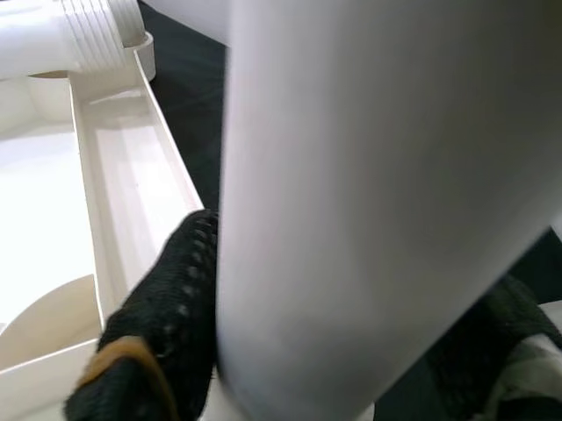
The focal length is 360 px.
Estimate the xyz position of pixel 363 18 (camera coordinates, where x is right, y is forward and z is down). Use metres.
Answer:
(0.008, 0.033, -0.018)

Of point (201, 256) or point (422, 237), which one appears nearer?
point (422, 237)

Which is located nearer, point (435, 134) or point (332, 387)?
point (435, 134)

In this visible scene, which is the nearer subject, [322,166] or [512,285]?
[322,166]

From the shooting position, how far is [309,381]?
57 mm

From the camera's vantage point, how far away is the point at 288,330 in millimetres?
53

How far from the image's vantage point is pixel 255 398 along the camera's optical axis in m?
0.06

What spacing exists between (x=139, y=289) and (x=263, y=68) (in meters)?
0.04

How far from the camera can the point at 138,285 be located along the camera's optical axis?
0.06 meters

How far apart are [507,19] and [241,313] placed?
0.159ft

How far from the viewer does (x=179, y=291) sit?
0.06 m

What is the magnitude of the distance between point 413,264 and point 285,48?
0.03 m

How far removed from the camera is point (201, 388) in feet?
0.20

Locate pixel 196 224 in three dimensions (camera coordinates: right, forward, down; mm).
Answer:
(-18, 78, 4)

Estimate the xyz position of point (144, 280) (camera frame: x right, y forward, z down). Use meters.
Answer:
(-0.025, 0.065, 0.013)

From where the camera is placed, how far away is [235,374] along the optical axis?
0.06m

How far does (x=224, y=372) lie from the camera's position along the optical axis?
66mm

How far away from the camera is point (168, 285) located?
0.06m

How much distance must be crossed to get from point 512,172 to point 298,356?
0.127 ft
